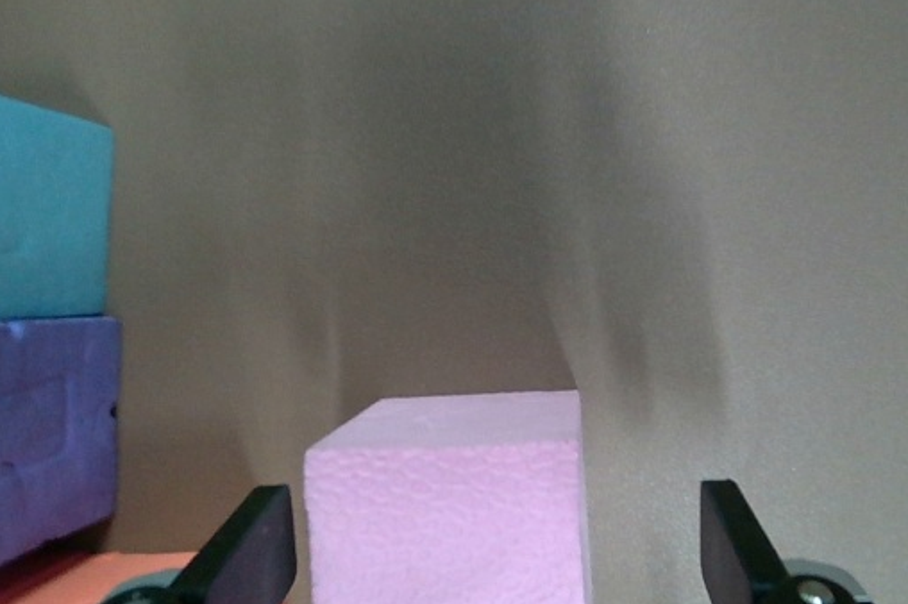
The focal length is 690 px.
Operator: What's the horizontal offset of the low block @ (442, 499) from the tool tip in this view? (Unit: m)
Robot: From here, 0.010 m to the left.
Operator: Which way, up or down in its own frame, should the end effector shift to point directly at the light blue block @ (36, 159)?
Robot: The gripper should go up.
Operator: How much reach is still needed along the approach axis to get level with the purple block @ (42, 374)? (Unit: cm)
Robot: 2.4 cm from the fingertips.
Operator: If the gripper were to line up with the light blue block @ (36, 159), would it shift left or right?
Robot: Going by the photo, left.
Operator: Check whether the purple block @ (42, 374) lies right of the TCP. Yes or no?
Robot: no
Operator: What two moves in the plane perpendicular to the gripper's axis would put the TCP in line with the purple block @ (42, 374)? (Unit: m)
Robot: Shift 0.124 m to the left and 0.022 m up.
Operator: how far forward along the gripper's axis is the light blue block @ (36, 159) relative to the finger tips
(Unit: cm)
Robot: Around 3.7 cm forward.
